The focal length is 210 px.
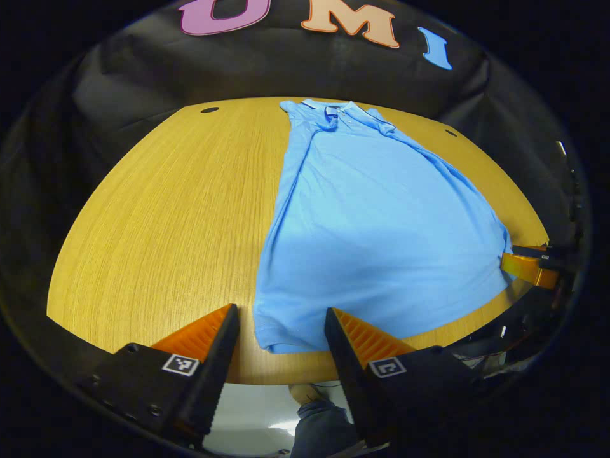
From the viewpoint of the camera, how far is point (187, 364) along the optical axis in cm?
5.5

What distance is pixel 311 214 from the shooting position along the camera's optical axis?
195 mm

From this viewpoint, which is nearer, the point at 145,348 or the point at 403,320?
the point at 145,348

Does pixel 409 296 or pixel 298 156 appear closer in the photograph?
pixel 409 296

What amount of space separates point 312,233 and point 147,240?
0.543ft

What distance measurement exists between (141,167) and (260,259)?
0.922 ft

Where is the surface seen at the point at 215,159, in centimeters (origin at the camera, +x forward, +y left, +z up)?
(25.1, 12.3, 11.3)

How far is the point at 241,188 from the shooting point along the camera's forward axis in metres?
0.21

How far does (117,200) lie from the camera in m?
0.19

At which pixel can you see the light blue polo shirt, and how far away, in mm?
(374,222), 193 mm

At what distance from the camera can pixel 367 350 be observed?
8.3cm

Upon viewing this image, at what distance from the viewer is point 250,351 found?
0.379 ft

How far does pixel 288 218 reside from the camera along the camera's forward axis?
0.624 ft

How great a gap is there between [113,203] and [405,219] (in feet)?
1.22

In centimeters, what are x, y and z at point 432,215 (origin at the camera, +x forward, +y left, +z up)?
(21.5, -15.8, 1.9)

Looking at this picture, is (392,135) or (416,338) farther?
(392,135)

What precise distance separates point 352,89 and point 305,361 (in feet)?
2.50

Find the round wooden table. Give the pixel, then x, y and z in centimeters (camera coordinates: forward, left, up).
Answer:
[164, 216], at (17.9, 14.9, 1.6)

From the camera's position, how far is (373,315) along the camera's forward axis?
0.450ft
